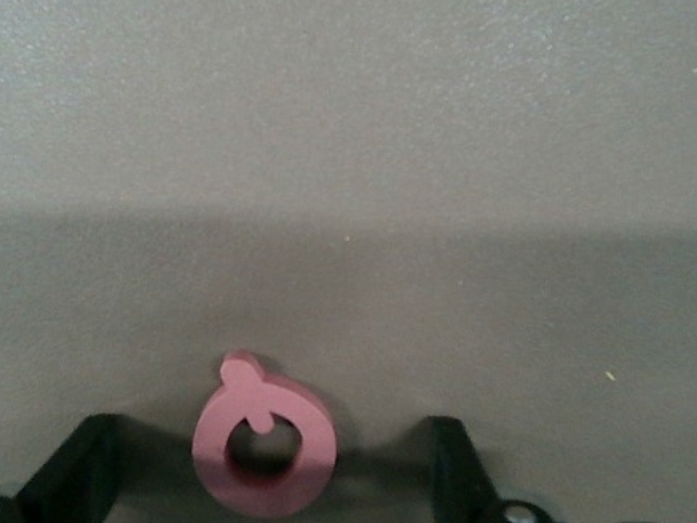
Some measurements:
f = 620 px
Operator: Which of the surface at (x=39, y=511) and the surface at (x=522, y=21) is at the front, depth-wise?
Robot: the surface at (x=39, y=511)
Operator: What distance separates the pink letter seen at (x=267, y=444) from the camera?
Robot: 0.148 m
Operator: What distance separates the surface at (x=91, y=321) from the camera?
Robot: 0.141 m
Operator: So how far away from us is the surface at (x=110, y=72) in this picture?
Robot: 0.131 m
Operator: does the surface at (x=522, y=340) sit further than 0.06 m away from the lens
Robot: yes
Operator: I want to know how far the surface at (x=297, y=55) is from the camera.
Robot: 0.133 m
